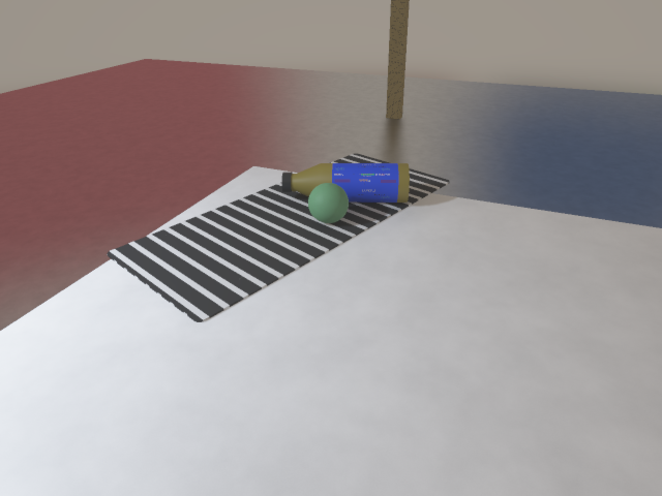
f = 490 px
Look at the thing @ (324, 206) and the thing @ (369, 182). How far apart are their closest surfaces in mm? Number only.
12

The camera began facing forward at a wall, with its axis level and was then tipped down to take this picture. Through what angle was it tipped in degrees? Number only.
31

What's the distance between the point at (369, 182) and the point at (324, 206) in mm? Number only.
91

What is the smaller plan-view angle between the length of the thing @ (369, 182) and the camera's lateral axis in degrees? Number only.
3

